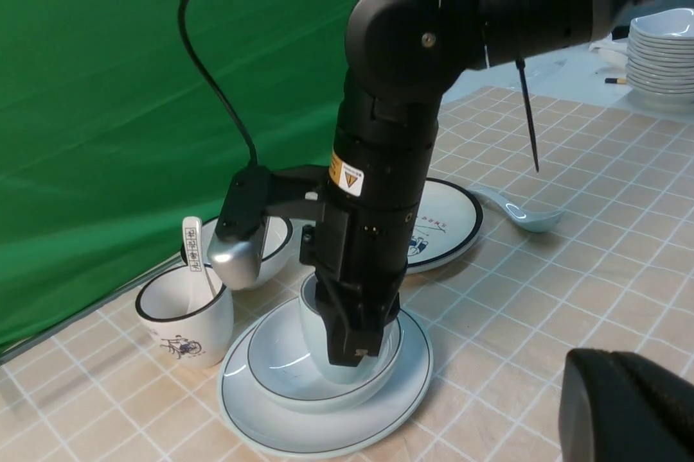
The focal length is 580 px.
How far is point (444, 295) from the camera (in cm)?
57.2
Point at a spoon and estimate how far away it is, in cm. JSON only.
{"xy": [537, 222], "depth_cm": 63.4}
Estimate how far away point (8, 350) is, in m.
0.568
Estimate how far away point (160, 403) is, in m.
0.494
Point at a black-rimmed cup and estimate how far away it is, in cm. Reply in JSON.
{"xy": [191, 329], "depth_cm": 47.4}
